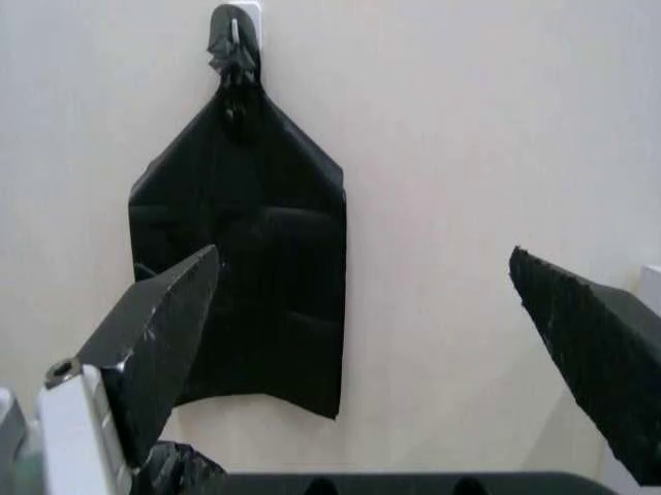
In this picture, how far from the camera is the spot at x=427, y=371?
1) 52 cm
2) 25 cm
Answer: 1
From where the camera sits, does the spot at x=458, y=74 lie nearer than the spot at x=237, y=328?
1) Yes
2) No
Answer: 1
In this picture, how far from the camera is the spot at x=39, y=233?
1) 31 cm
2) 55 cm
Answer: 2
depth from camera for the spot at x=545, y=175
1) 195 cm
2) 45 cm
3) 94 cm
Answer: 2
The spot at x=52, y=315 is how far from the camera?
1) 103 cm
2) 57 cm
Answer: 2
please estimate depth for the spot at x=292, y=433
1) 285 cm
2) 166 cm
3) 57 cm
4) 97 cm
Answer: 3
